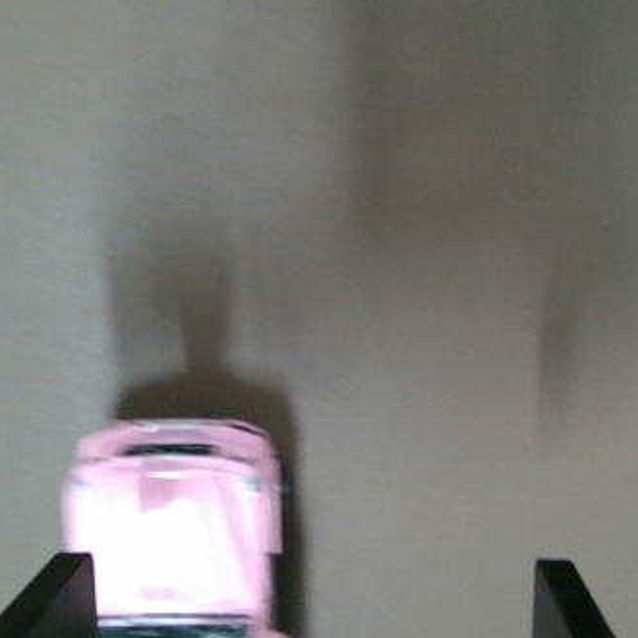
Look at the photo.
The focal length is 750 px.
To be in line with the jeep seen at column 176, row 559, the fingertips should slide 4 cm left.
